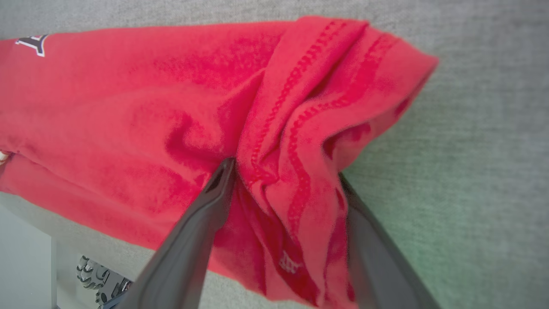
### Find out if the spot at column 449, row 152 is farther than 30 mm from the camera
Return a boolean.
True

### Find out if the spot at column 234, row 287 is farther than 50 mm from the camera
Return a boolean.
True

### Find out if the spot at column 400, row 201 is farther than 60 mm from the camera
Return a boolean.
True

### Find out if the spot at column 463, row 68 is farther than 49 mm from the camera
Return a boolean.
True

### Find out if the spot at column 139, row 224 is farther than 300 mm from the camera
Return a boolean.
False

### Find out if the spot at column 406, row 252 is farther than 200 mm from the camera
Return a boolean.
False

